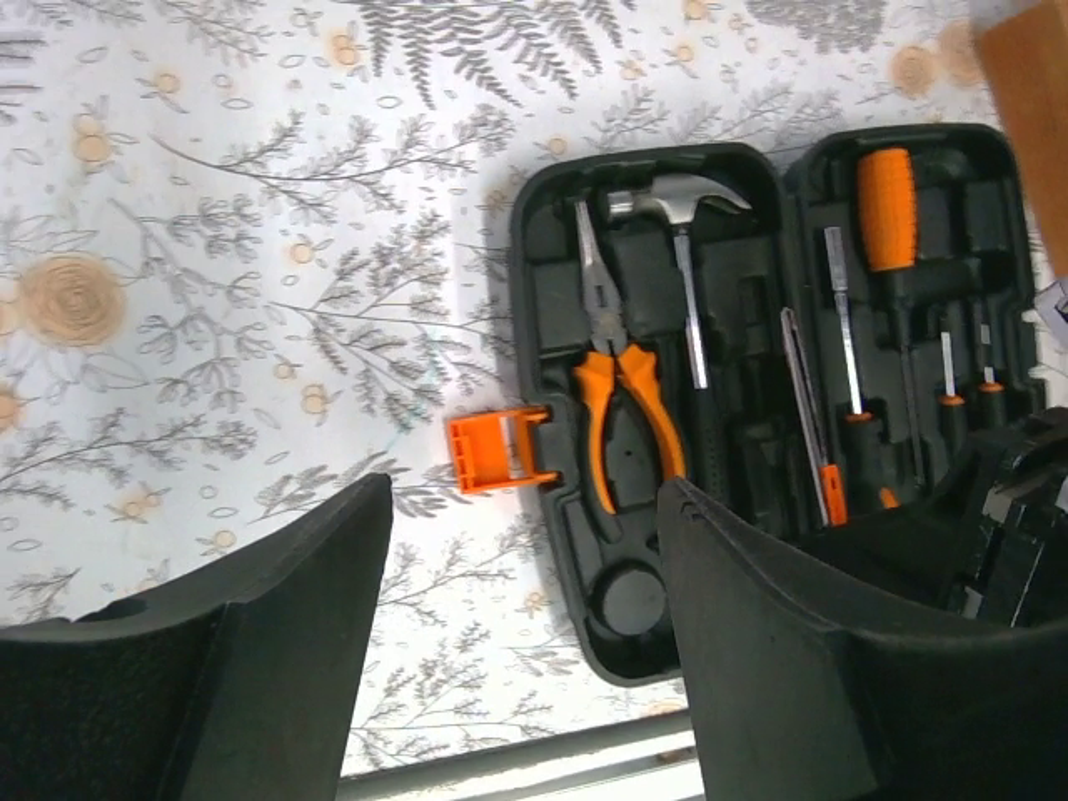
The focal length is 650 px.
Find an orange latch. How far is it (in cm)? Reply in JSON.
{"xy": [491, 443], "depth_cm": 31.0}
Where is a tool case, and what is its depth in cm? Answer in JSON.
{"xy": [758, 257], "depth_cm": 32.3}
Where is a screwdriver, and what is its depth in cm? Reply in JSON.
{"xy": [885, 171], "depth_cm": 33.6}
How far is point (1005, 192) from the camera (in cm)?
35.8
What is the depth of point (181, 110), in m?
0.279
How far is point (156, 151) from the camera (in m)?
0.277
